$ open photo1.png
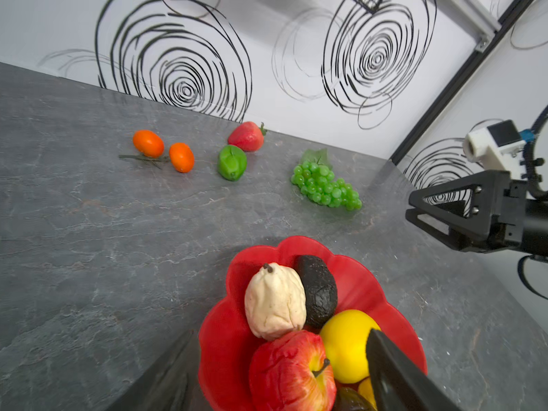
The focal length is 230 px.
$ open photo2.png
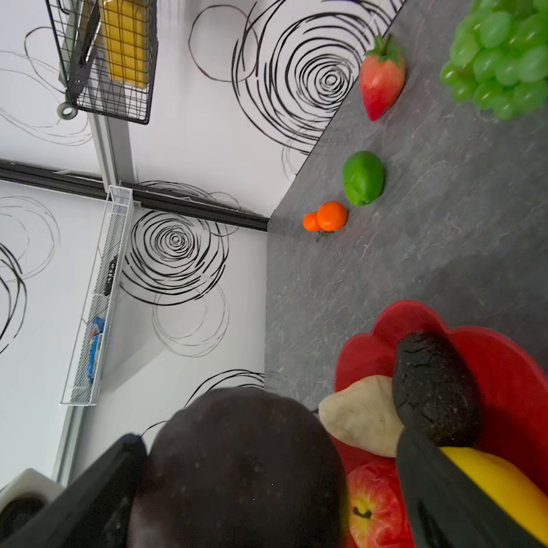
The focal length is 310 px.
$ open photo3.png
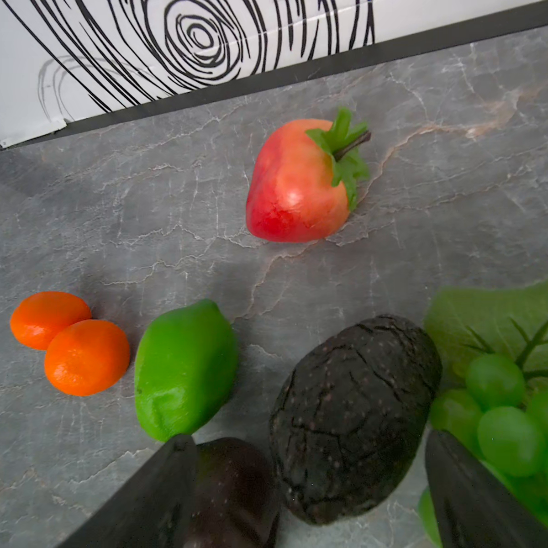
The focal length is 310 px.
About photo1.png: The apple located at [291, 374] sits 18.0 centimeters from the camera.
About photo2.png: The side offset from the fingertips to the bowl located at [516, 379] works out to 14.6 centimeters to the right.
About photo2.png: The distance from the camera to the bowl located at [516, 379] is 17.9 centimeters.
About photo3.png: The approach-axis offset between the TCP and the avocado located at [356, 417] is 0.8 centimeters.
